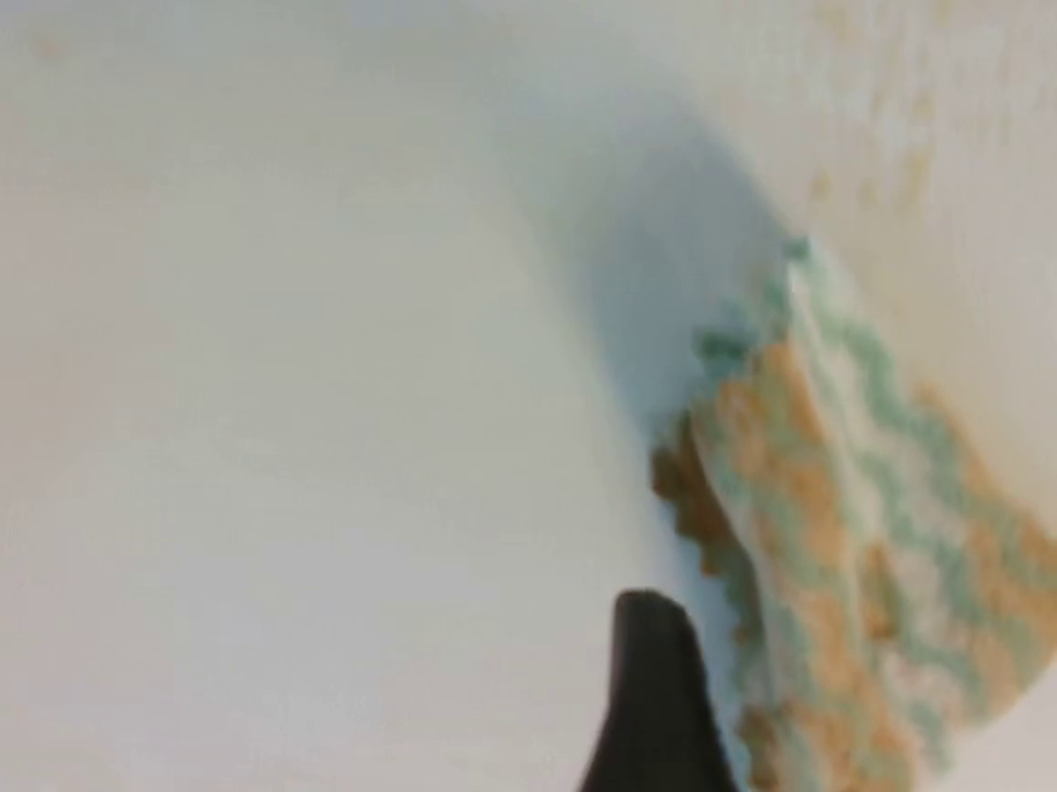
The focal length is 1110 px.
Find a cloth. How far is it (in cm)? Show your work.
Position in the image: (892, 581)
Endpoints: (697, 399), (959, 733)
Size in the image = √((959 - 697)² + (733 - 399)²) = 424 px
Actual size ≈ 10.3 cm
Depth = focal length · actual size / size in the image = 1110 · 10.3 / 424 = 27.0 cm
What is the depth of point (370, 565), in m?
0.299
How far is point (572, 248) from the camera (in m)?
0.286
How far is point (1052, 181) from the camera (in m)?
0.272
